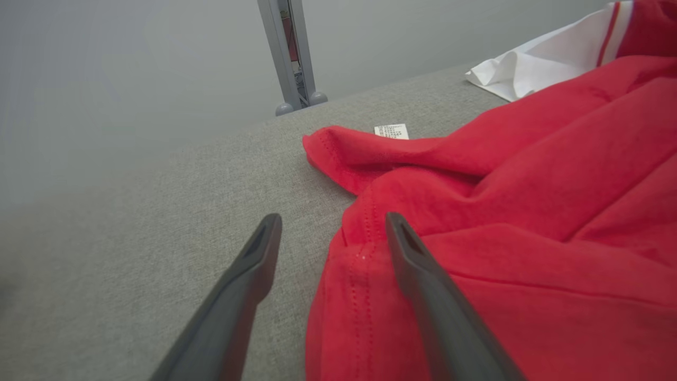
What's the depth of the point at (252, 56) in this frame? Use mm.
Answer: About 451 mm.
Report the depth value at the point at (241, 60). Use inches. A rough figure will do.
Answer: 18 in, roughly.
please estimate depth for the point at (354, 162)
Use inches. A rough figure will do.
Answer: Roughly 6 in from the viewpoint.
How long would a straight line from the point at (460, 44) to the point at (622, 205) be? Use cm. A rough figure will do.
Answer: Around 59 cm, point to point.
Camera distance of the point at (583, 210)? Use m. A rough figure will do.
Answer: I'd estimate 0.12 m.
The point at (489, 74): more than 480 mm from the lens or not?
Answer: nope
